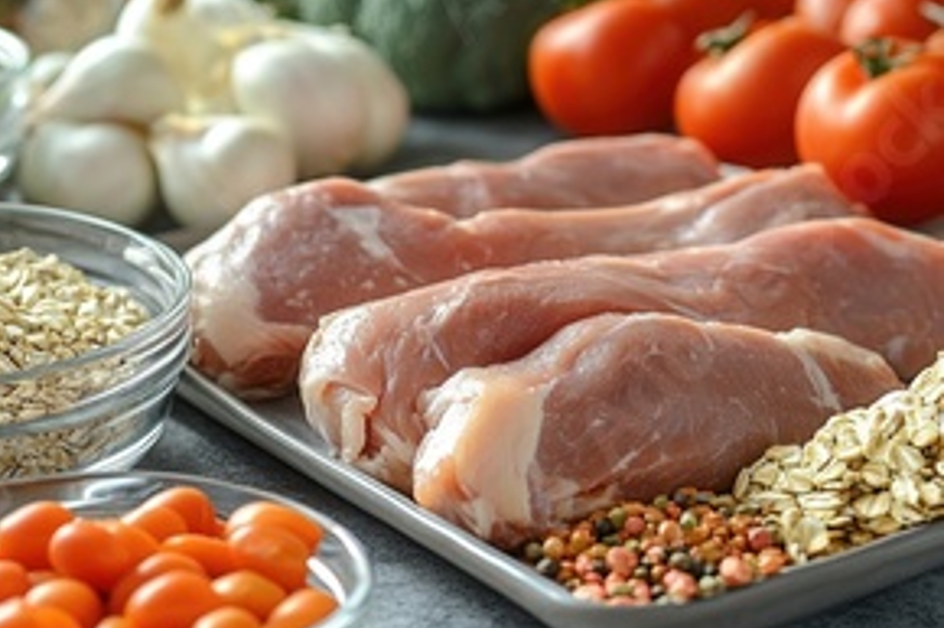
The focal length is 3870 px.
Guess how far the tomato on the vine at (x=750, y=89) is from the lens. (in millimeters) About 1311 millimeters.
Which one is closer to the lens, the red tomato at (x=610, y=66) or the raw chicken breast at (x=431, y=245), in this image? The raw chicken breast is nearer.
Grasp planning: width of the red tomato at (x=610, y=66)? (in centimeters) Looks like 5.8 centimeters.
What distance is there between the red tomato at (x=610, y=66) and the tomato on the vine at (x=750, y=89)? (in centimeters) Around 6.3 centimeters, point to point.
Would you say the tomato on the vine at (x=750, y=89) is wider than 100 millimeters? No.
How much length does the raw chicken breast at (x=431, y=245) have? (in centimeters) Roughly 19.2 centimeters at its longest.
